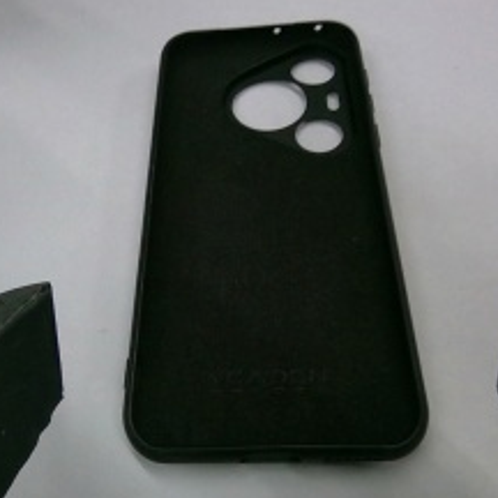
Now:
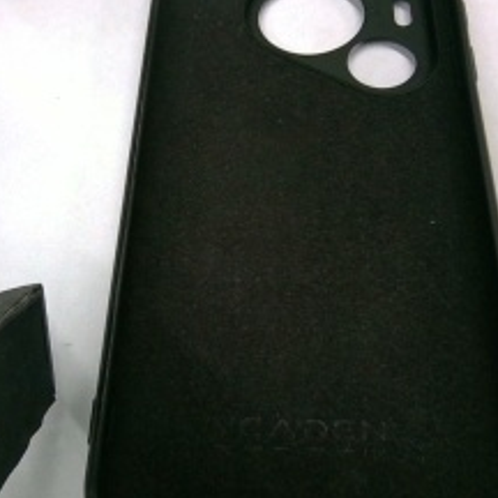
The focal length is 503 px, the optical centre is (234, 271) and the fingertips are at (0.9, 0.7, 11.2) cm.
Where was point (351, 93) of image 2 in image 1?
[297, 156]
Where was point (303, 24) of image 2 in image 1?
[264, 109]
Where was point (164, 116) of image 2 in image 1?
[168, 174]
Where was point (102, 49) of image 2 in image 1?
[120, 128]
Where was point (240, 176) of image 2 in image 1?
[222, 213]
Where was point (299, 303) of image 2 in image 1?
[265, 295]
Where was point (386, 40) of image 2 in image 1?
[322, 119]
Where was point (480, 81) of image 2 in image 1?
[384, 147]
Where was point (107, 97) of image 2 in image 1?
[125, 162]
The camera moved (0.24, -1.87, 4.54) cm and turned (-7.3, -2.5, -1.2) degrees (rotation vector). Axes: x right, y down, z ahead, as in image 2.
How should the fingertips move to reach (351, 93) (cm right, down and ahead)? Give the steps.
Same point in image 1: (297, 156)
Lens distortion: small
With the camera's turn undone = (297, 156) rotated by (7.3, 2.5, 1.2) degrees = (326, 87)
Disparity in x = 326 - 351 = -25 px
Pixels from centre = 326 - 234 = 92 px
Depth = (focal length * move right - pixels from centre * move ahead) / disparity = (503 * 0.24 - 92 * 4.54) / (-25) = (120.72 - 417.68) / (-25) = -296.96 / (-25) = 11.9 cm
Right of the camera = (x - centre x) * depth / focal length = (351 - 234) * 11.9 / 503 = 2.8 cm
Down from the camera = (y - centre y) * depth / focal length = (93 - 271) * 11.9 / 503 = -4.2 cm
From the fingertips = (right, down, depth) - fingertips = (2.8, -4.2, 11.9) - (0.9, 0.7, 11.2) = (1.9, -4.9, 0.7) cm
Between the fingers? no
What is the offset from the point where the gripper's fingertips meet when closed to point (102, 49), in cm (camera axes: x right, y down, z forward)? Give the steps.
Same point in image 1: (120, 128)
Lens distortion: small
With the camera's turn undone = (120, 128) rotated by (7.3, 2.5, 1.2) degrees = (142, 55)
Disparity in x = 142 - 102 = 40 px
Pixels from centre = 142 - 234 = -92 px
Depth = (focal length * move right - pixels from centre * move ahead) / disparity = (503 * 0.24 - (-92) * 4.54) / 40 = (120.72 - (-417.68)) / 40 = 538.4 / 40 = 13.5 cm
Right of the camera = (x - centre x) * depth / focal length = (102 - 234) * 13.5 / 503 = -3.5 cm
Down from the camera = (y - centre y) * depth / focal length = (49 - 271) * 13.5 / 503 = -6.0 cm
From the fingertips = (right, down, depth) - fingertips = (-3.5, -6.0, 13.5) - (0.9, 0.7, 11.2) = (-4.4, -6.7, 2.3) cm
Between the fingers? no
